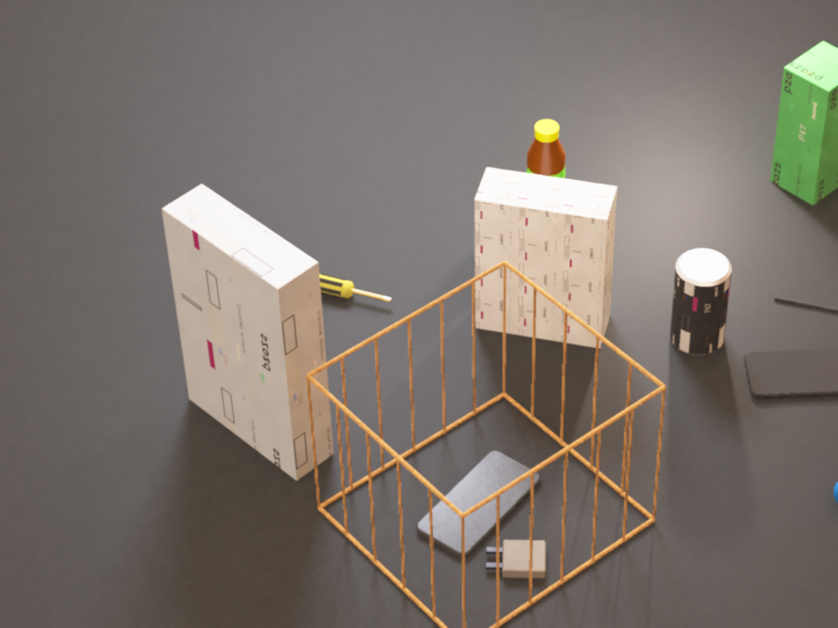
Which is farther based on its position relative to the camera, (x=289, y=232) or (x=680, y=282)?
(x=289, y=232)

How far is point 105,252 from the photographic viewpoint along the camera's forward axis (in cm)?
267.3

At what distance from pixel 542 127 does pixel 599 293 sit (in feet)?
0.852

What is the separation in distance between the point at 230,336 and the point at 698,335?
57.3 cm

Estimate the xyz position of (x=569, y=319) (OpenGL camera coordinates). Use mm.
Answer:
(183, -6, -2501)

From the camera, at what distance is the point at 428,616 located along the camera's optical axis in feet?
7.314

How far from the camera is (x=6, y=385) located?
250.1 centimetres

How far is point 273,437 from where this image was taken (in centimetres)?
236.2

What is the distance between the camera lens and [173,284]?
234.5 centimetres

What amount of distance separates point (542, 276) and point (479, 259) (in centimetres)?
7.8

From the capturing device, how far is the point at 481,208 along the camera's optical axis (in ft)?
7.924

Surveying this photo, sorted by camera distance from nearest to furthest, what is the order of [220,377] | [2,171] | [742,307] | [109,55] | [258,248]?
[258,248] < [220,377] < [742,307] < [2,171] < [109,55]

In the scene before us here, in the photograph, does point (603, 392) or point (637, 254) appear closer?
point (603, 392)

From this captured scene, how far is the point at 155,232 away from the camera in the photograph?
2.699 meters

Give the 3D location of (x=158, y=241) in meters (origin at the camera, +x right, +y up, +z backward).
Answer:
(-0.339, 0.094, -2.686)

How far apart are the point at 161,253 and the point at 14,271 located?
7.45 inches

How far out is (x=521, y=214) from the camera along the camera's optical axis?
240.6cm
